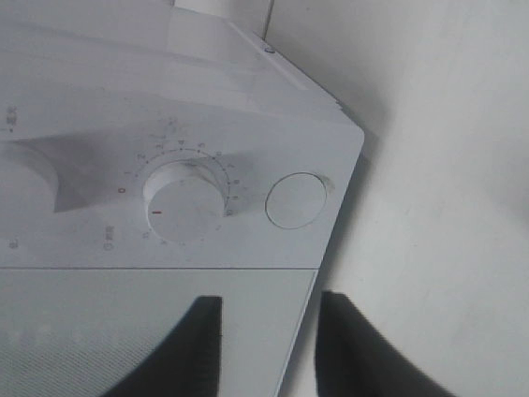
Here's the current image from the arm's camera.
<question>If the arms must not cross, with one working from the image's left and the other from its right, which object goes to the right arm, the round button seen at (296, 201) or the dial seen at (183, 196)?</question>
<answer>the round button</answer>
<question>Suppose a calibration error shifted a marker from the round button seen at (296, 201) to the dial. In which direction is the shift, right or left?</question>
<answer>left</answer>
